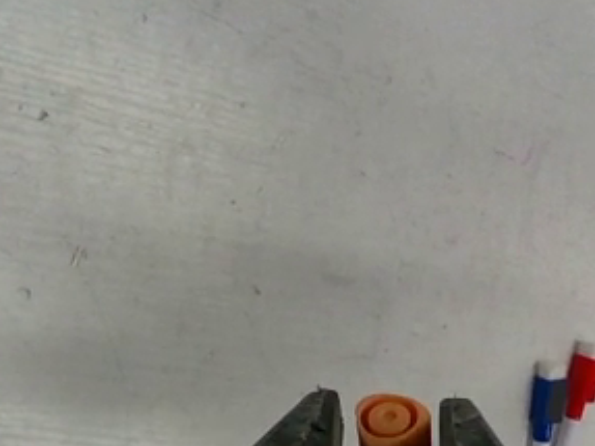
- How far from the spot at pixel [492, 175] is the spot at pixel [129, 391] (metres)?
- 0.184 metres.
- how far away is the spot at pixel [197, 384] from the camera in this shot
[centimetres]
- 30.4 centimetres.
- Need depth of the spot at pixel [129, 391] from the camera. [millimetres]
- 292 millimetres.
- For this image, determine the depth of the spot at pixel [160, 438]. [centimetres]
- 29.8 centimetres.
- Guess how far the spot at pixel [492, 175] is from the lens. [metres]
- 0.367 metres.
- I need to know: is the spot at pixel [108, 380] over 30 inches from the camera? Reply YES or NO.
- NO.
